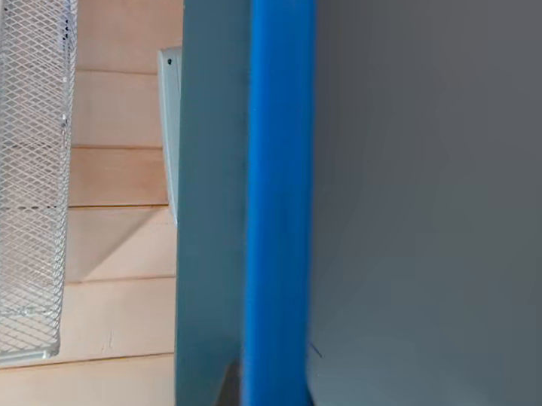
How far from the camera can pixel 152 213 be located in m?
0.505

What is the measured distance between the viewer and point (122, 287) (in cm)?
50.4

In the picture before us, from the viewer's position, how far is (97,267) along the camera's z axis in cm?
49.4

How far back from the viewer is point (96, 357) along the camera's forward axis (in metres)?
0.503

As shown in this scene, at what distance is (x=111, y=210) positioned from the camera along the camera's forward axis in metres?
0.491

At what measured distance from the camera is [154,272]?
51.2cm

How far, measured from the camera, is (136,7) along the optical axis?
0.477 metres

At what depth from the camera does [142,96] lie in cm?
48.9

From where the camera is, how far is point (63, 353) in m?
0.493
